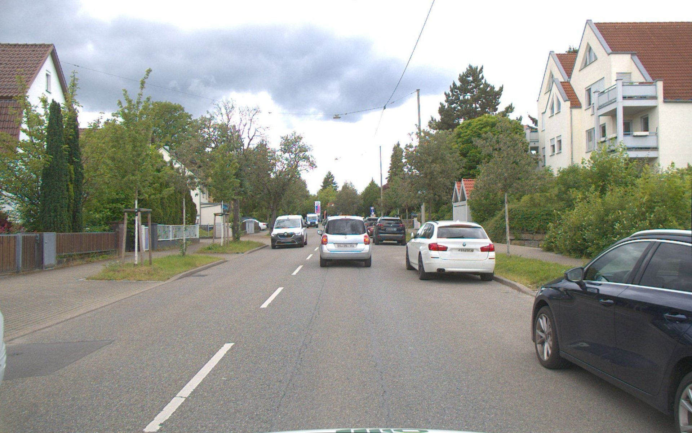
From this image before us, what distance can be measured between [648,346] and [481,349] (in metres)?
2.76

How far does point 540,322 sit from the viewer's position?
6.45 metres

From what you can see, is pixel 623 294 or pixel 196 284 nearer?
pixel 623 294

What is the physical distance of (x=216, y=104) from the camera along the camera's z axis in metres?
34.1

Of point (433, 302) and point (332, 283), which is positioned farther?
point (332, 283)

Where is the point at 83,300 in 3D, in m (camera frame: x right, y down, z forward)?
(-5.58, 1.72, 12.08)

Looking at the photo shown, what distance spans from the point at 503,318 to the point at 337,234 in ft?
29.9

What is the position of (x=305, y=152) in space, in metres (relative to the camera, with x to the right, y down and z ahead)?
(-4.16, -5.12, 52.03)

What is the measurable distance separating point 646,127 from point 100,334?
3493cm

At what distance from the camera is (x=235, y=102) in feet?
114

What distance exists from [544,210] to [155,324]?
2721 centimetres

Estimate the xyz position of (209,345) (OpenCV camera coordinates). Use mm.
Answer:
(-1784, 1585, 7310)

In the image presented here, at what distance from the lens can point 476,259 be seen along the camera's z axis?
14.0 m

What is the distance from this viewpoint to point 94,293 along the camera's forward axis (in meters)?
13.1

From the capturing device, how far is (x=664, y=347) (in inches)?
157

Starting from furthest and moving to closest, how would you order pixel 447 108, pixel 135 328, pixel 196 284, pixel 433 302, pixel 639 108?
pixel 447 108
pixel 639 108
pixel 196 284
pixel 433 302
pixel 135 328

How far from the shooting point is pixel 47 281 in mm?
15241

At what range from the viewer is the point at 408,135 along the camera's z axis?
1290 inches

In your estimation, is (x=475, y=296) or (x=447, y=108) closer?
(x=475, y=296)

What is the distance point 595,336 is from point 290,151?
4761cm

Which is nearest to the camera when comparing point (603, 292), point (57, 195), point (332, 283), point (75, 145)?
point (603, 292)

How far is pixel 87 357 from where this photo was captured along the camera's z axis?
6.84 metres

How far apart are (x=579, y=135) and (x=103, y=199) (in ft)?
100
